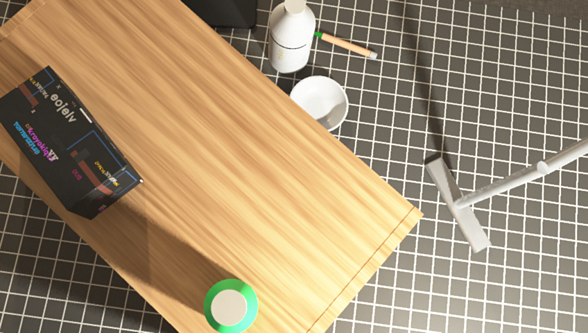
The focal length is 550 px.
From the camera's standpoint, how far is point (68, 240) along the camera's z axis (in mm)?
845

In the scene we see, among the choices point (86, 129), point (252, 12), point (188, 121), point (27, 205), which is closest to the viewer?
point (86, 129)

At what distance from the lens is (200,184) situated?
59.9 centimetres

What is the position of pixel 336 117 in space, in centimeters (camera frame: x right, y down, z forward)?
(7.0, -8.0, 90.4)

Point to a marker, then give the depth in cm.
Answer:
(346, 45), 93.4 cm

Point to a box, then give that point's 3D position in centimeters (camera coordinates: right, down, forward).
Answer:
[66, 144], at (-21.5, -2.1, 52.2)

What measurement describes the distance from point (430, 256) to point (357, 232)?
322mm

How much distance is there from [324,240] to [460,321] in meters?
0.382

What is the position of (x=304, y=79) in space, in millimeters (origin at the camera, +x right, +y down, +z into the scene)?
(18, -142, 899)

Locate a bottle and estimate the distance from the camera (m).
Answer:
(230, 306), 0.466 m

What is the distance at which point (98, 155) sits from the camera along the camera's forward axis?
52.2cm

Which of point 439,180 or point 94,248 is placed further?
point 439,180

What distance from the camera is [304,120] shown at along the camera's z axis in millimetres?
623

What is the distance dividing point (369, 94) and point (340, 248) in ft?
1.322

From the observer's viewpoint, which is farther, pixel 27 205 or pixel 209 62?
pixel 27 205

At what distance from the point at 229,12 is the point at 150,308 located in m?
0.499

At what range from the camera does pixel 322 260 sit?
590 mm

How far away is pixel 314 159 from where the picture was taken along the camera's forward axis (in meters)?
0.613

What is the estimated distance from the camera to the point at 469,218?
0.881m

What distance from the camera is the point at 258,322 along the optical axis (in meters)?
0.572

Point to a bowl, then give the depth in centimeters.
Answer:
[322, 100], 91.6 centimeters
